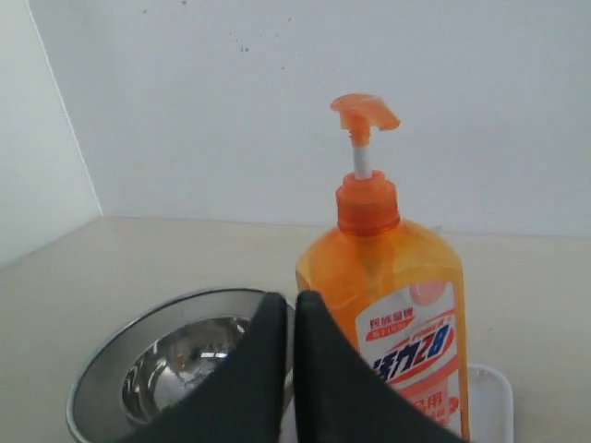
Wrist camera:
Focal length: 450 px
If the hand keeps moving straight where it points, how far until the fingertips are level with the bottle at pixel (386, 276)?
11.8 cm
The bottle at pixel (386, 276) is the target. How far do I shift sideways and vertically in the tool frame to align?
5.3 cm right, then 5.4 cm down
